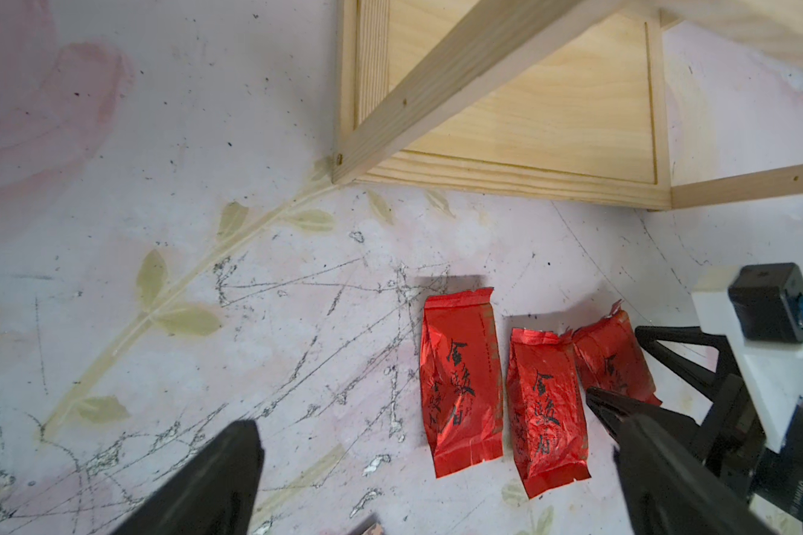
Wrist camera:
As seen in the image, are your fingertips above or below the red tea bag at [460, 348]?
The fingertips appear below the red tea bag at [460, 348] in the image.
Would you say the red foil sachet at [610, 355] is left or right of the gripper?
Right, as far as I can tell.
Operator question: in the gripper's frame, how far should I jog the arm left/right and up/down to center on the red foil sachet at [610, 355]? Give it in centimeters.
It's 13.1 cm to the right and 14.4 cm down.
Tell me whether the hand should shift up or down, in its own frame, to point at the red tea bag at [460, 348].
In the gripper's own frame, pointing straight at the red tea bag at [460, 348] requires the gripper to move down.
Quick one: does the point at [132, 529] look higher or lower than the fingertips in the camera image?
The point at [132, 529] is lower in the camera image.
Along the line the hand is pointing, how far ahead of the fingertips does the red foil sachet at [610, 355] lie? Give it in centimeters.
16.9 cm along the approach axis.
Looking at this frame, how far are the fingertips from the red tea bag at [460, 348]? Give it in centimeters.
16.6 cm, roughly.
